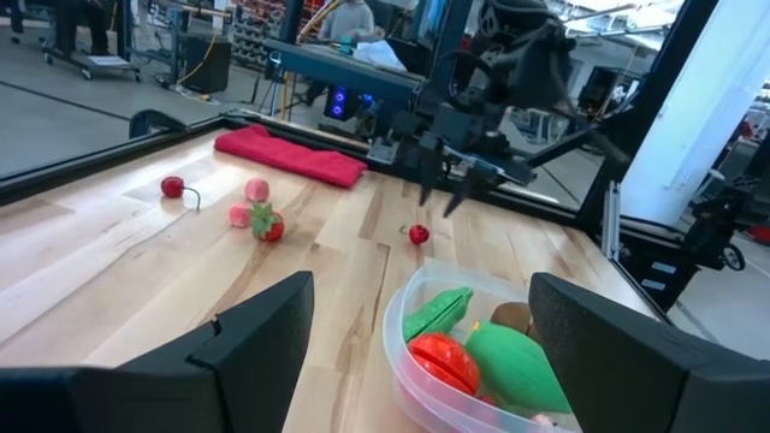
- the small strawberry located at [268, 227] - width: 3.6 centimeters
